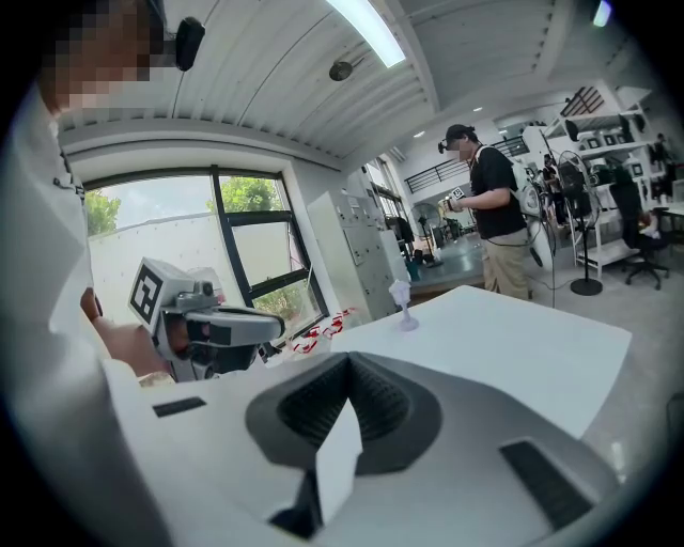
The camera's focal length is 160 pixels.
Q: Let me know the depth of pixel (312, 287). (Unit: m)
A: It's about 2.19 m away.
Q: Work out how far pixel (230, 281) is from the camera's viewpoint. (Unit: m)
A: Looks like 1.42 m.
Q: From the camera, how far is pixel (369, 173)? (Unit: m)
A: The depth is 4.03 m.
